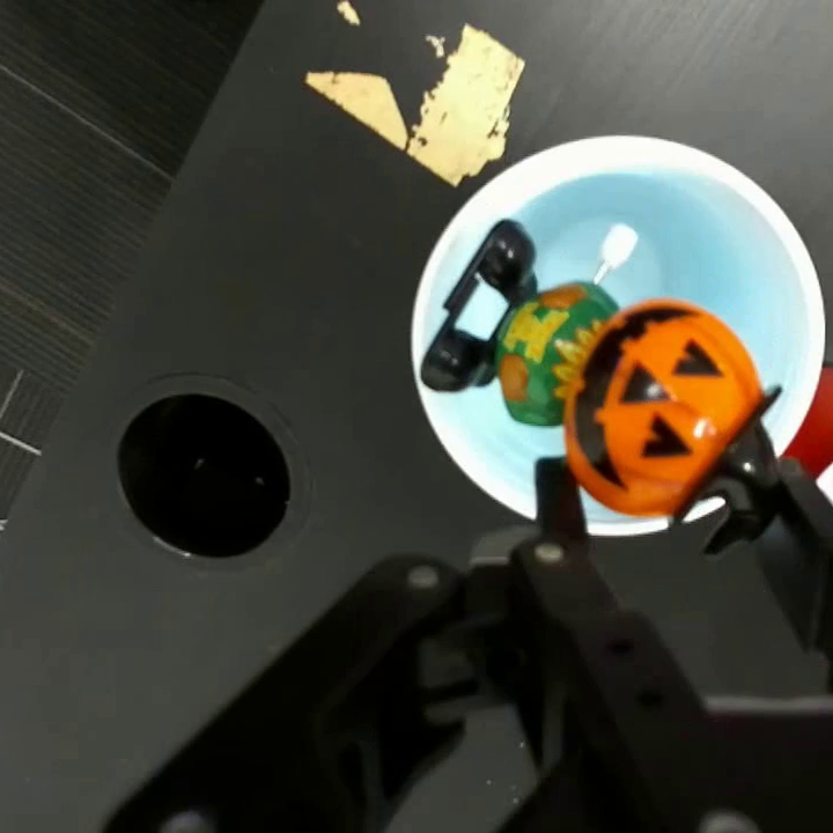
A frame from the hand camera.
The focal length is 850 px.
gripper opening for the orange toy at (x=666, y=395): 2.9 centimeters.
